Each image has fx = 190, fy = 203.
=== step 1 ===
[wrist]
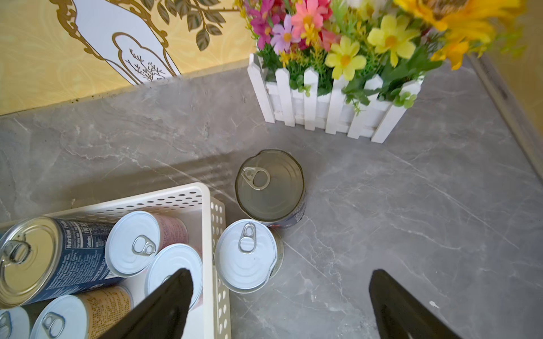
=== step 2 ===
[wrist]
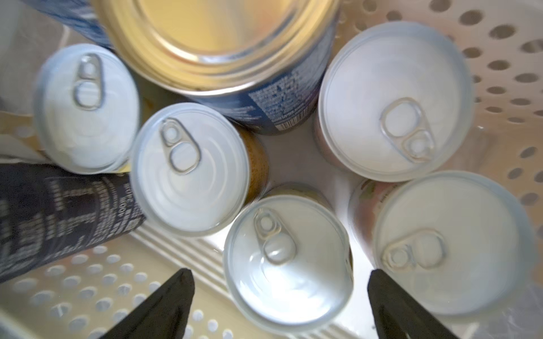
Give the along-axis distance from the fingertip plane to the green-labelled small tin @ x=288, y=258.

1.3cm.

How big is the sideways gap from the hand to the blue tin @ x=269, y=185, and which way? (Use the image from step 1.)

Left: 0.9cm.

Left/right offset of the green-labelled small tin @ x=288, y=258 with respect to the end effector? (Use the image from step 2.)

Right: 0.6cm.

